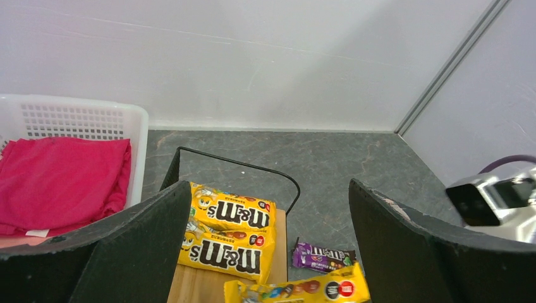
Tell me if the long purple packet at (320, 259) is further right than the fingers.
yes
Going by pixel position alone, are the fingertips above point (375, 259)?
yes
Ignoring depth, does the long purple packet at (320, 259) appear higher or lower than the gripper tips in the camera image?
lower
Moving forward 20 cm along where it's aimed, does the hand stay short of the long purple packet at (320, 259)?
no
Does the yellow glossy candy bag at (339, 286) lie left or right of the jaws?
right
